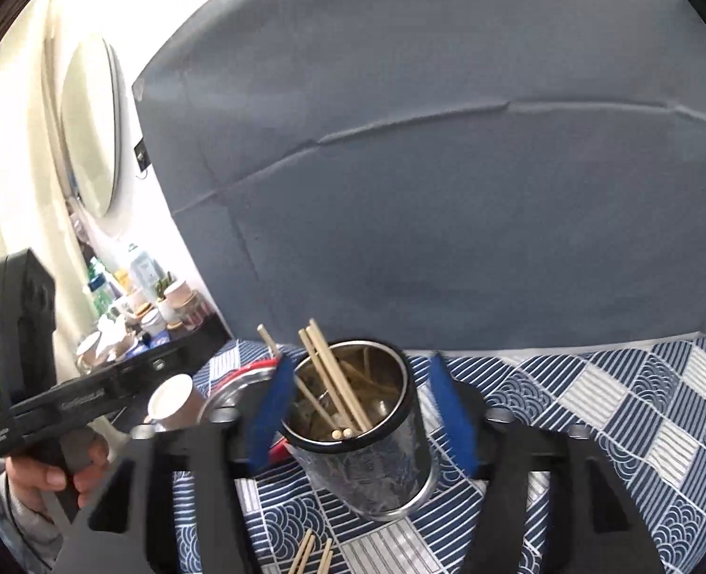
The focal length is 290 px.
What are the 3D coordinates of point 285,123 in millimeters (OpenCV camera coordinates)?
(-80, -192, 298)

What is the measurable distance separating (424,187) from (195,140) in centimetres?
35.2

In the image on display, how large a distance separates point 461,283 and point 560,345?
175 millimetres

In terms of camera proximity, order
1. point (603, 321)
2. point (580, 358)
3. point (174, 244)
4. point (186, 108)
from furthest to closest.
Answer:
point (174, 244)
point (186, 108)
point (580, 358)
point (603, 321)

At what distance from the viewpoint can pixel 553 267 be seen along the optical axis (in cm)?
26.7

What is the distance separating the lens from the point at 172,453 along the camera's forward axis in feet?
0.209

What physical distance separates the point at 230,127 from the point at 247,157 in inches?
2.07

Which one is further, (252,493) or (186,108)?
(186,108)

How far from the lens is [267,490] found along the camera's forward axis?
0.909ft

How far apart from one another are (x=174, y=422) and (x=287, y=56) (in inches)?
20.36

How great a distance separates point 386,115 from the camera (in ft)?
0.833

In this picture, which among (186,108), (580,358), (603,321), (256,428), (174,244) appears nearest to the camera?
(256,428)

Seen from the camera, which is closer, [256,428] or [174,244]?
[256,428]

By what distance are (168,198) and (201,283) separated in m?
0.194

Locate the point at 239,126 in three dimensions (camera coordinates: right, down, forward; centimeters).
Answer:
(-15.2, -21.2, 32.1)

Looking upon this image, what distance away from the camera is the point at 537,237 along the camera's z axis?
0.259 m

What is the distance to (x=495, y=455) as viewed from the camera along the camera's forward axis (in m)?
0.062

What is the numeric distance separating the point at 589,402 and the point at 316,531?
34.3 centimetres

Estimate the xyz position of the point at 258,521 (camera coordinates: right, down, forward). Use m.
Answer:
(-0.109, 0.269, 0.238)

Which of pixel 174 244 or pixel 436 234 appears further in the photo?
pixel 174 244

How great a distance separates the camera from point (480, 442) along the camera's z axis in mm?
69

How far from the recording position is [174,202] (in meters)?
0.460

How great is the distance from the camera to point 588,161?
0.627ft
